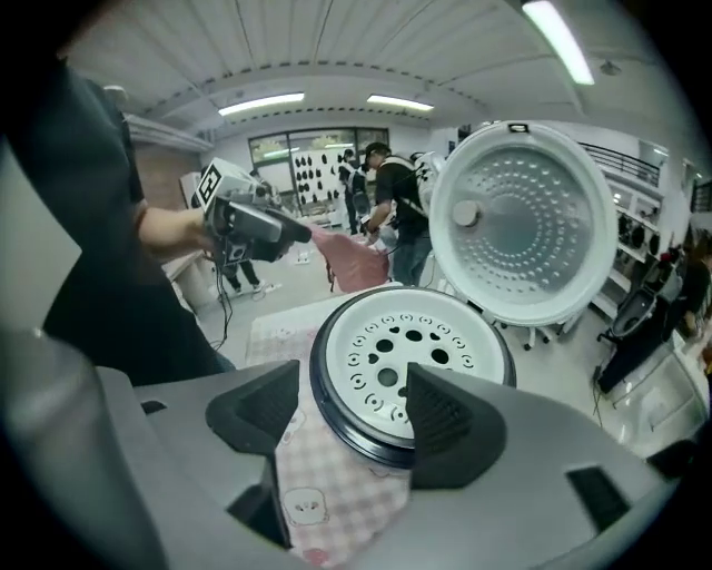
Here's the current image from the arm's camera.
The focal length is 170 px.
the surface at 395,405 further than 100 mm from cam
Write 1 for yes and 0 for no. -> 1
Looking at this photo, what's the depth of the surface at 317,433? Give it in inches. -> 10.8 in
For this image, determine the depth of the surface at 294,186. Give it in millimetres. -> 3891 mm
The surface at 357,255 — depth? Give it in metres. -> 1.266 m
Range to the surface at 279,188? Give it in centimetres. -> 383.6 cm
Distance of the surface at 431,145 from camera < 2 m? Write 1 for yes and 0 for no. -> 0
